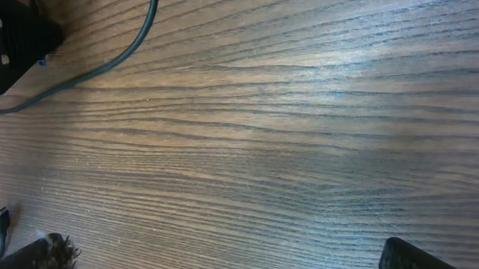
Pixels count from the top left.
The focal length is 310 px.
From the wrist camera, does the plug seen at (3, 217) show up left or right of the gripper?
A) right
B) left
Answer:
B) left
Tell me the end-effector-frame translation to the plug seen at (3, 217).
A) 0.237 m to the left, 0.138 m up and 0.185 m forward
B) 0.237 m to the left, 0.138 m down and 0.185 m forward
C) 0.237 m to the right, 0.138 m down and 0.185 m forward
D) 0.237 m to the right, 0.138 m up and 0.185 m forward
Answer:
B) 0.237 m to the left, 0.138 m down and 0.185 m forward
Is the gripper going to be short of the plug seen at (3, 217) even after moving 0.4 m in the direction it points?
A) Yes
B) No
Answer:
B) No
